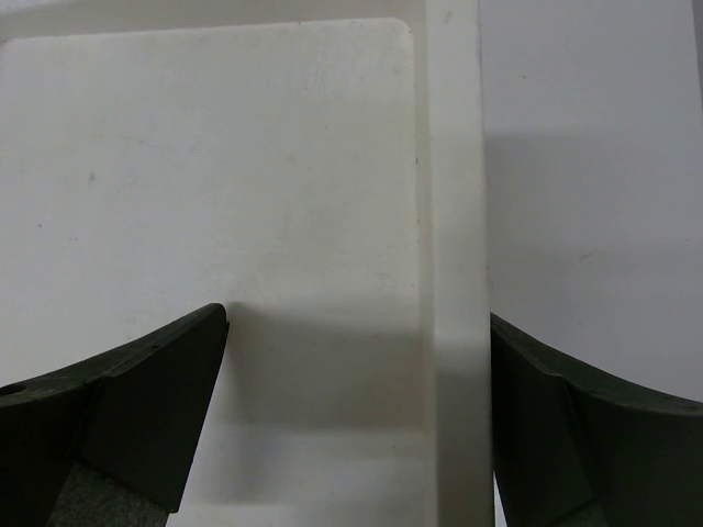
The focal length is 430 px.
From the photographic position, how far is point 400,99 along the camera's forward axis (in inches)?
6.01

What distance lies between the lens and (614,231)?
1.250 ft

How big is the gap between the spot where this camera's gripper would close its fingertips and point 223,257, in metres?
0.048

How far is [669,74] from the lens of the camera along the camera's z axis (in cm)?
38.6

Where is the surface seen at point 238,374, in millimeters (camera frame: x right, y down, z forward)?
(-42, 39, 147)

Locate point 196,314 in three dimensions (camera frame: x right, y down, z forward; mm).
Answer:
(-51, 17, 134)

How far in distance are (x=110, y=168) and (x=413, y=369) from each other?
0.131 metres

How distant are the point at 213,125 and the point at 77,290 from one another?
0.078 metres

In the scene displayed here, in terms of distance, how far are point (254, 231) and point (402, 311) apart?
5.8cm

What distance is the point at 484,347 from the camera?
0.110 m

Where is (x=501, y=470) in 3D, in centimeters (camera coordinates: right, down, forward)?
(3.7, 5.6, 11.4)

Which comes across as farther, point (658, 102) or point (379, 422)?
point (658, 102)

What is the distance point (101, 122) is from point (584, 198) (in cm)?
37.3

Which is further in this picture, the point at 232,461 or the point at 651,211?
the point at 651,211

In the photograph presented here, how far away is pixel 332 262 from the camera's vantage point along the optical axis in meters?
0.147

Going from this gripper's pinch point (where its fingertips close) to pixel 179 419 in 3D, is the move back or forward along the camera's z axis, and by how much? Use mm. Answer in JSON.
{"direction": "back", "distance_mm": 35}

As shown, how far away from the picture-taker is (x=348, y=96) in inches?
6.06

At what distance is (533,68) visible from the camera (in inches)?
15.51

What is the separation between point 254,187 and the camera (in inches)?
6.01

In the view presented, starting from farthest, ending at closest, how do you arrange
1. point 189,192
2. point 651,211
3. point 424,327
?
point 651,211
point 189,192
point 424,327

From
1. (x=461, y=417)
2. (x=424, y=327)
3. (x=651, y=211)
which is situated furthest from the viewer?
(x=651, y=211)

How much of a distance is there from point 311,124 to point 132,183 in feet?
0.226

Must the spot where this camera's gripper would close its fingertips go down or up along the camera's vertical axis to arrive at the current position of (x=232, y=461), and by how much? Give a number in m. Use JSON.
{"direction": "down", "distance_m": 0.049}

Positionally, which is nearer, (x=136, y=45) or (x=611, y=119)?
(x=136, y=45)

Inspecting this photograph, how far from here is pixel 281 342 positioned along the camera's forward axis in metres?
0.147

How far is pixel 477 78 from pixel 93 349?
155mm

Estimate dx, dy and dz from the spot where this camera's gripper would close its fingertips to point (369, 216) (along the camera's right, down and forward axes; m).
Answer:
(0.009, -0.034, -0.001)
